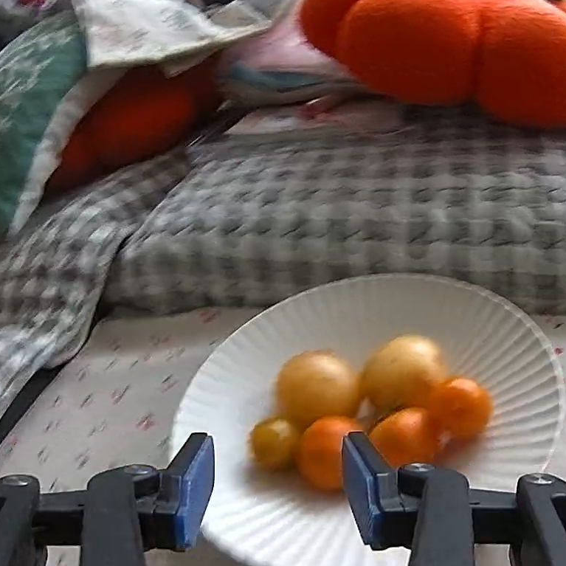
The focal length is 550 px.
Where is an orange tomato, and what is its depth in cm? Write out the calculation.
Position in the image: (318, 460)
Edge pixels: (313, 485), (336, 416)
Size in the image = √((336 - 313)² + (485 - 416)²) = 73 px
Actual size ≈ 3.8 cm
Distance = focal length · actual size / size in the image = 550 · 3.8 / 73 = 28.6 cm
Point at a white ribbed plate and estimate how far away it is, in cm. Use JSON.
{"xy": [289, 530], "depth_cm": 24.8}
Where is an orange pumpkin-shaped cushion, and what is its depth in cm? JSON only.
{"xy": [499, 34], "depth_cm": 36.9}
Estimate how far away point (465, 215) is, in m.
0.366
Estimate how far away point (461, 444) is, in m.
0.269
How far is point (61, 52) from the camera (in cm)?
54.0
